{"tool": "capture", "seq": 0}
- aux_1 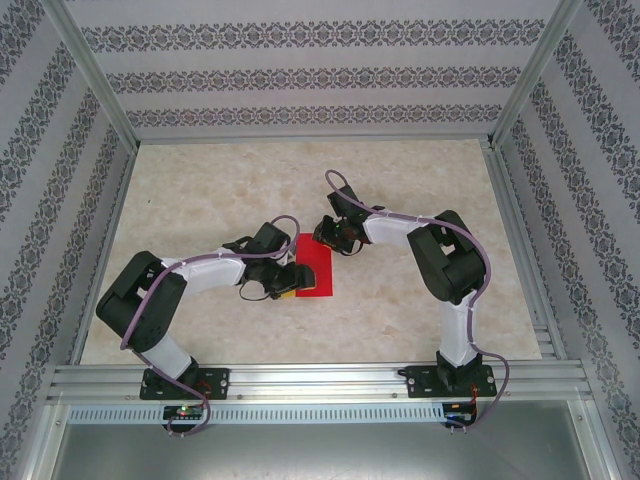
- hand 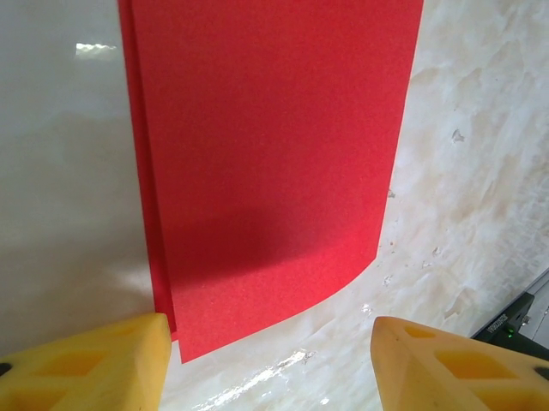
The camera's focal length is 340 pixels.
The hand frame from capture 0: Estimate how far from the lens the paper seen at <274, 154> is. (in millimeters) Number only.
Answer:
98
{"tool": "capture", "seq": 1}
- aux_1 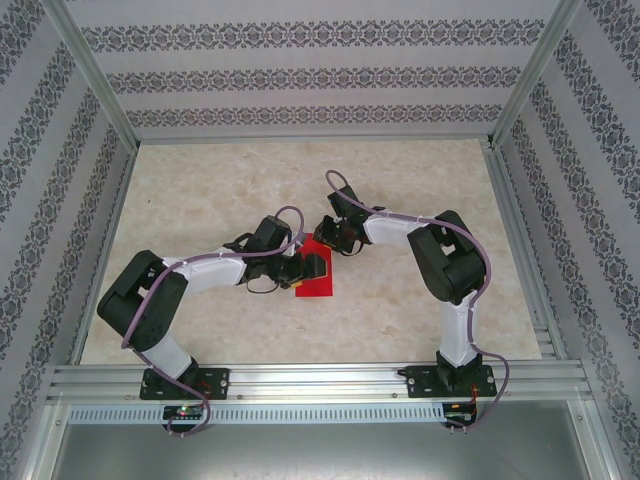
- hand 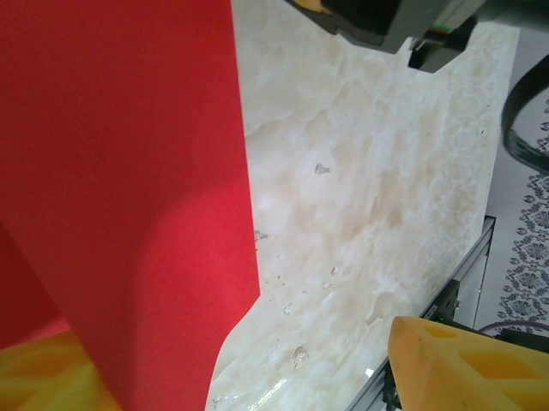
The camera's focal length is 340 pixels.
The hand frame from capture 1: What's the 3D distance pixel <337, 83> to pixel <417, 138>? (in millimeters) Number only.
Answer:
124
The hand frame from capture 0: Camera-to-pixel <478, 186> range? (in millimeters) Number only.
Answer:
199
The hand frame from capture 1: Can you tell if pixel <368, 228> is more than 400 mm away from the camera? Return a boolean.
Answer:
false
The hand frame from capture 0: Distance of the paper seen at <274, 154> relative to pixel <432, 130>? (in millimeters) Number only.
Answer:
86
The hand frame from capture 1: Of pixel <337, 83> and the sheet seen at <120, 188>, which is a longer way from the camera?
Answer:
pixel <337, 83>
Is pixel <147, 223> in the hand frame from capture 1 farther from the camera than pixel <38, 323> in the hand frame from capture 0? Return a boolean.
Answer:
true
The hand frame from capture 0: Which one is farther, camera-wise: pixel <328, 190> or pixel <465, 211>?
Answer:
pixel <465, 211>
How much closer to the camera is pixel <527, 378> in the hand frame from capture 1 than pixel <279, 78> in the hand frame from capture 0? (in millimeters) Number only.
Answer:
27
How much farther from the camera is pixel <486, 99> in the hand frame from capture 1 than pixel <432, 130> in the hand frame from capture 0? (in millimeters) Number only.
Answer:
245
